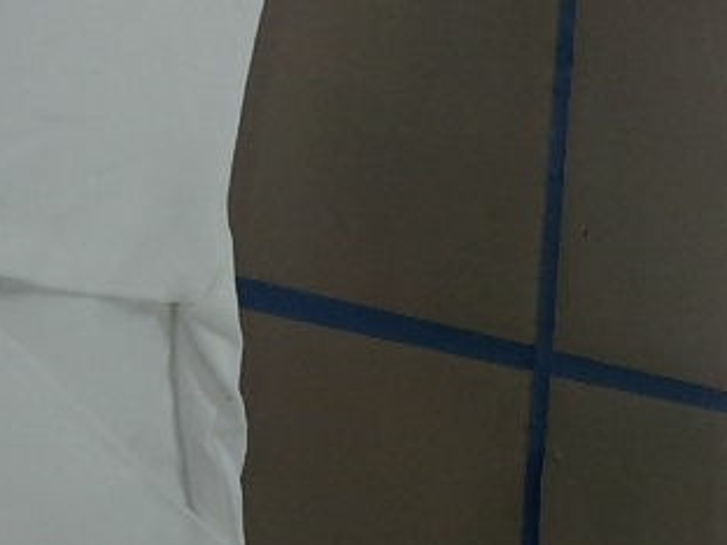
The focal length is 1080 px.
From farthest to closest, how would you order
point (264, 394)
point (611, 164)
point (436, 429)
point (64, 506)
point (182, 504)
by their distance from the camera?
point (611, 164), point (436, 429), point (264, 394), point (182, 504), point (64, 506)

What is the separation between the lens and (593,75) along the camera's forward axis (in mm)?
466

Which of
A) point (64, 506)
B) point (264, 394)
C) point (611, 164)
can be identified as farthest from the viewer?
point (611, 164)

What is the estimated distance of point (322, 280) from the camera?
36.4 centimetres

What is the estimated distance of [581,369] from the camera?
0.445 meters

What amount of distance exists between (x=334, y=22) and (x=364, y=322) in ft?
0.345

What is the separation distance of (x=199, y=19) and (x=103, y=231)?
7.7cm

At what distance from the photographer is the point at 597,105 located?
466 mm

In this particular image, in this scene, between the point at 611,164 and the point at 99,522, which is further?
the point at 611,164

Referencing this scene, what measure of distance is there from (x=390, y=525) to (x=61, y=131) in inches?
6.77

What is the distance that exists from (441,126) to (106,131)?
0.454 ft

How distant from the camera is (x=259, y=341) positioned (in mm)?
347

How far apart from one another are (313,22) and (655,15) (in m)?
0.203

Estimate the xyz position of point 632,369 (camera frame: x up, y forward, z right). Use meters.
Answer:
(-0.041, 0.466, 0.116)

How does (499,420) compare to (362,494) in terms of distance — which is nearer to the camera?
(362,494)

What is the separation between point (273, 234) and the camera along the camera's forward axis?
1.160 feet

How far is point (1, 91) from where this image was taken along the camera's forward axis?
0.296 meters

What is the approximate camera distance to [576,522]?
0.435 meters

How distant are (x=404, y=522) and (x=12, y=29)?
0.206 metres

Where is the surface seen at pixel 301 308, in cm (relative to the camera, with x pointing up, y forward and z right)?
(-1.2, 35.8, -2.0)

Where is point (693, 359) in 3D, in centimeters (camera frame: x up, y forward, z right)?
(-4.0, 49.4, 15.0)

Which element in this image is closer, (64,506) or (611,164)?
(64,506)

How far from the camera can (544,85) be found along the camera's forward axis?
1.461 ft
